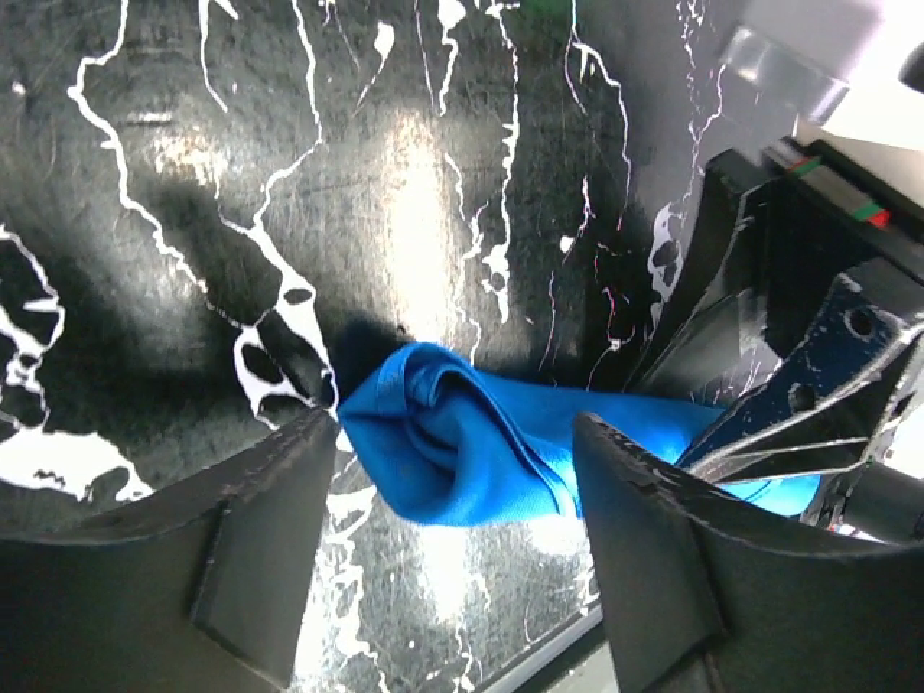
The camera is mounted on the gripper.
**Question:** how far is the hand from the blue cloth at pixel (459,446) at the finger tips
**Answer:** About 0.7 centimetres

